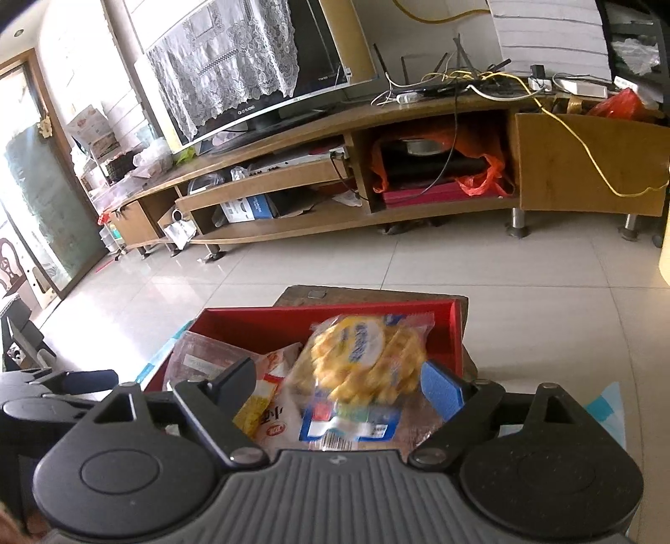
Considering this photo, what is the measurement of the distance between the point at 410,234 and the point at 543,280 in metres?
0.417

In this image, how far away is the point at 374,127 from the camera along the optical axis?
0.728 meters

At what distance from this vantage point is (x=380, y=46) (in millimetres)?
781

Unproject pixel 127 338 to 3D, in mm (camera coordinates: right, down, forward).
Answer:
(-828, 184, 1014)

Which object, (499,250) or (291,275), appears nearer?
(499,250)

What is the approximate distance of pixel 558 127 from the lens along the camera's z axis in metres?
0.452

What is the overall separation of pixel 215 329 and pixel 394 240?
666 millimetres

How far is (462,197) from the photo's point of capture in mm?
699

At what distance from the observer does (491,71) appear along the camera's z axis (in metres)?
0.623

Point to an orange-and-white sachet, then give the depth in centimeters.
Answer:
(268,401), 25.8 centimeters

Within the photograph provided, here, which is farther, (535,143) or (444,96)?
(444,96)

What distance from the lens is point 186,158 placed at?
134.7 cm

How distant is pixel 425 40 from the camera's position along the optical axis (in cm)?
72.2

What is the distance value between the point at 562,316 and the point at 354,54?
2.746 feet

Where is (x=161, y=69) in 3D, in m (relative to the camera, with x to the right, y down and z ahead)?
(-0.679, -0.853, 0.824)

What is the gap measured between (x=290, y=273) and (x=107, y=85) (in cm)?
161.7

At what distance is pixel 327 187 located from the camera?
0.981 meters

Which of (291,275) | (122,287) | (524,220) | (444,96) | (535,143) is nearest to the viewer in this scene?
(535,143)
